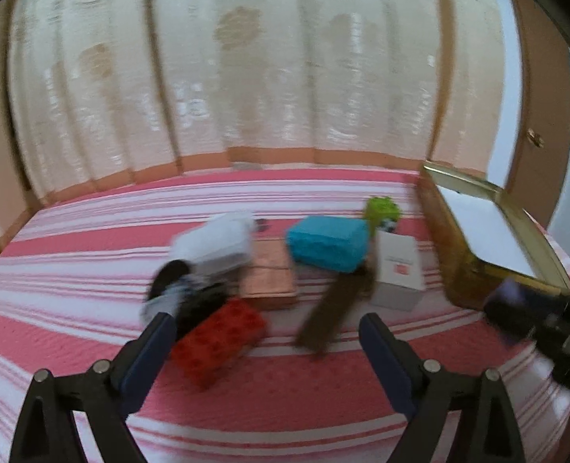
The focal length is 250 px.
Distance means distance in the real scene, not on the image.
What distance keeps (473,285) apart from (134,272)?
319mm

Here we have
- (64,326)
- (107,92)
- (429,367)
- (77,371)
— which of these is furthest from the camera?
(107,92)

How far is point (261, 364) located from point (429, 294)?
0.16m

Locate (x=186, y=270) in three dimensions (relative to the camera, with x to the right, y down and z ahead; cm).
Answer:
(-7.1, 2.8, 16.4)

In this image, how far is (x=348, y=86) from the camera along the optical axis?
0.36 m

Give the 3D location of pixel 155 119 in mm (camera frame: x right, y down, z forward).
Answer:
(-210, -191, 333)

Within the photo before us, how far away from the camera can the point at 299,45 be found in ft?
0.99

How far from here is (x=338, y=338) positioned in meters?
0.16

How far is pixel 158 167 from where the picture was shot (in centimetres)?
38.6

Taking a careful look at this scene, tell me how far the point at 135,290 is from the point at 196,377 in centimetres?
11.8

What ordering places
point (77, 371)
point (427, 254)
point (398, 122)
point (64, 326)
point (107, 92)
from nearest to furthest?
1. point (77, 371)
2. point (64, 326)
3. point (427, 254)
4. point (107, 92)
5. point (398, 122)

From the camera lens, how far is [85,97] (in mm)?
270

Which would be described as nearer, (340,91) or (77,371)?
(77,371)

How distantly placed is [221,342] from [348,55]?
44.2cm

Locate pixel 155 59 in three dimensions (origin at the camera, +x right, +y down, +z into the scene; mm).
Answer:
(-192, -275, 267)

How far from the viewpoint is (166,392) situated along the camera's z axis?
0.383ft

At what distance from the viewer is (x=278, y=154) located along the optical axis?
423mm

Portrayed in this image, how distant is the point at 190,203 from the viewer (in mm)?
324

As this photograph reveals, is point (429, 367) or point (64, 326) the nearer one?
point (429, 367)

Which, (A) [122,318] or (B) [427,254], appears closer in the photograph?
(A) [122,318]

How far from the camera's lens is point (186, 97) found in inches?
12.51

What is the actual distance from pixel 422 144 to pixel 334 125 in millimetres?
208

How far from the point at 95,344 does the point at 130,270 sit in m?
0.09
